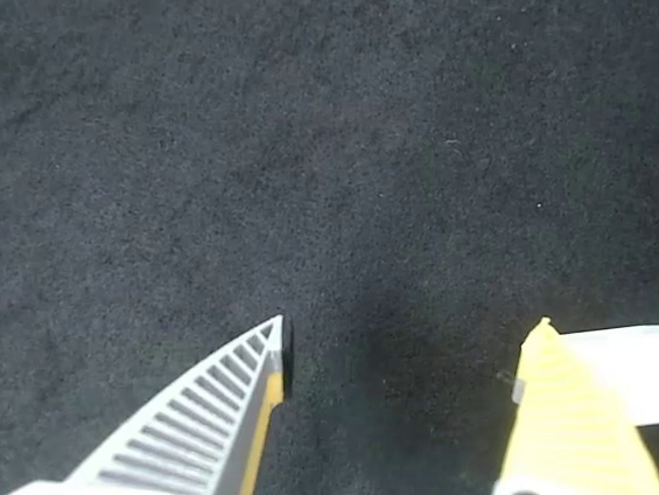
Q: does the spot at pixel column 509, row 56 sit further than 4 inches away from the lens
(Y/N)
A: Y
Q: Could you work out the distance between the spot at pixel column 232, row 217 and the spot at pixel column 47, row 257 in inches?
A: 2.3 inches
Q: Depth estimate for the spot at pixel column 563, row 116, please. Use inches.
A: 6.1 inches
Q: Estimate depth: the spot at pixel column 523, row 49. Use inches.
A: 6.2 inches
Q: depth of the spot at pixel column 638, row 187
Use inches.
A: 6.1 inches
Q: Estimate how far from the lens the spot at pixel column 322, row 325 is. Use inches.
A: 6.1 inches
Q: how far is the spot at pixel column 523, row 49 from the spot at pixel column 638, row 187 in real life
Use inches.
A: 2.0 inches
